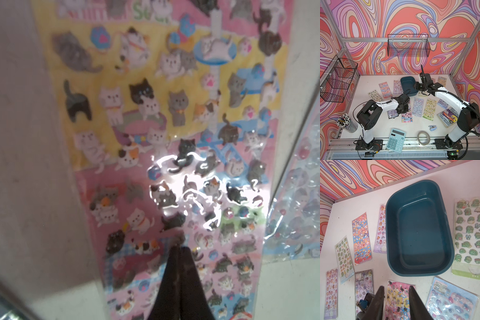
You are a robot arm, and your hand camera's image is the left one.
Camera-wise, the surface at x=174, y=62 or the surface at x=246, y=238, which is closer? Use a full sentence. Looking at the surface at x=174, y=62 and the surface at x=246, y=238, the camera sits closer to the surface at x=174, y=62.
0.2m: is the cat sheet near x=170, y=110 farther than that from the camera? no
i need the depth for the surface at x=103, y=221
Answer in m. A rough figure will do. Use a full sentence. Along the camera's viewing axis, the surface at x=103, y=221 is 0.08m out.
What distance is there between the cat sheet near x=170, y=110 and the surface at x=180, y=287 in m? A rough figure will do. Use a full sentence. The real-world distance between the cat sheet near x=170, y=110 and the surface at x=180, y=287 is approximately 0.06m.
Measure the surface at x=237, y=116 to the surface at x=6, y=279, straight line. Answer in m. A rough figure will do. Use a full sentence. The Euclidean distance from the surface at x=237, y=116 to the surface at x=6, y=279 measures 0.12m.
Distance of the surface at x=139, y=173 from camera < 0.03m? no
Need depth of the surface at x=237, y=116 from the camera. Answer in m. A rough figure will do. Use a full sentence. The surface at x=237, y=116 is at a depth of 0.08m.
